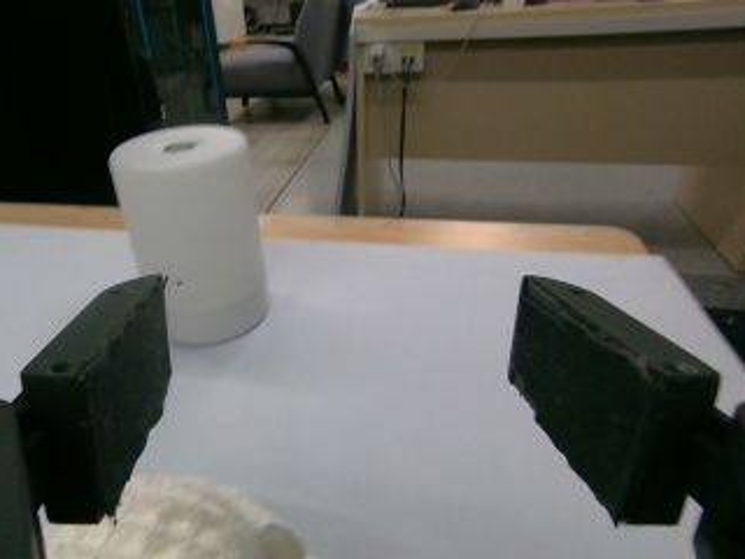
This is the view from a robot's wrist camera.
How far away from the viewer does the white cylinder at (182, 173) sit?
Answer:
about 10.7 inches
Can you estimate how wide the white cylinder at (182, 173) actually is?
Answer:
about 3.1 inches
